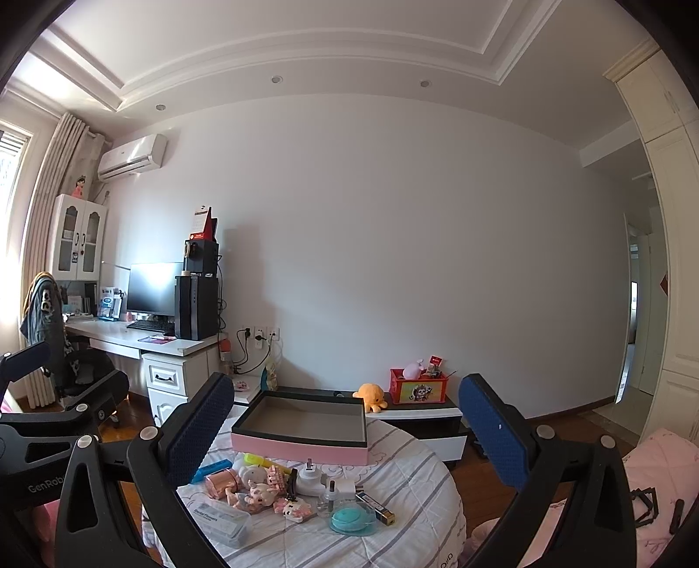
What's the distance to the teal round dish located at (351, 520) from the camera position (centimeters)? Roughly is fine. Approximately 29cm.
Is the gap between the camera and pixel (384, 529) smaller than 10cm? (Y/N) N.
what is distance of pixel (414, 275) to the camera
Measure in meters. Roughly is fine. Approximately 1.72m.
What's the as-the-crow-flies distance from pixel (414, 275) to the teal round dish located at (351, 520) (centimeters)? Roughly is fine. Approximately 157cm.
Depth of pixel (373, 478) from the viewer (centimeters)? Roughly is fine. Approximately 43cm.
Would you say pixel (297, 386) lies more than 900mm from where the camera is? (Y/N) Y.
